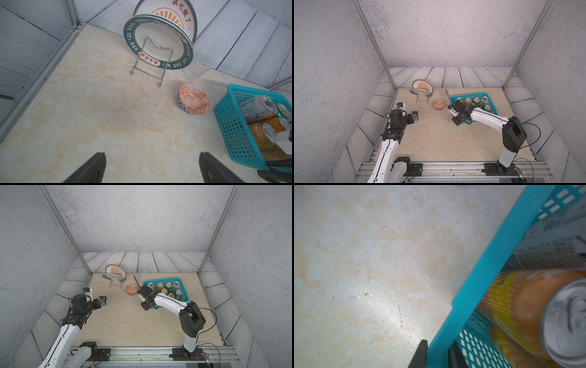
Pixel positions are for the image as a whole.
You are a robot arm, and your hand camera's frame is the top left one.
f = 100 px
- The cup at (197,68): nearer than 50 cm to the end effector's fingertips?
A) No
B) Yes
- B
